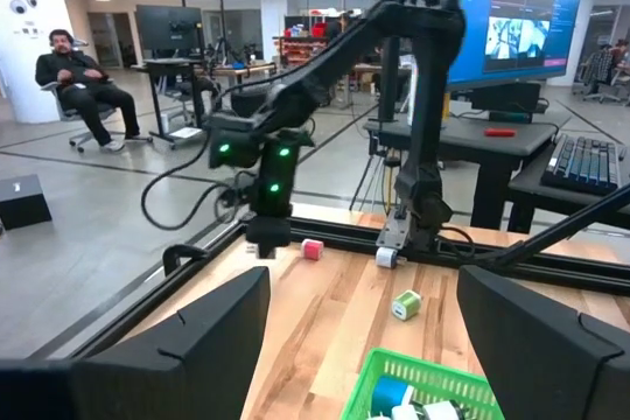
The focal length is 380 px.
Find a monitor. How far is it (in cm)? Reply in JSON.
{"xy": [170, 25], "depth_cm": 385.2}
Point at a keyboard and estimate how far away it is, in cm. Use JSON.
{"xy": [582, 163], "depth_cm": 91.0}
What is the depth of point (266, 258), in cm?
64.7
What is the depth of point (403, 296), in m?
0.558
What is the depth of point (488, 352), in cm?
9.0
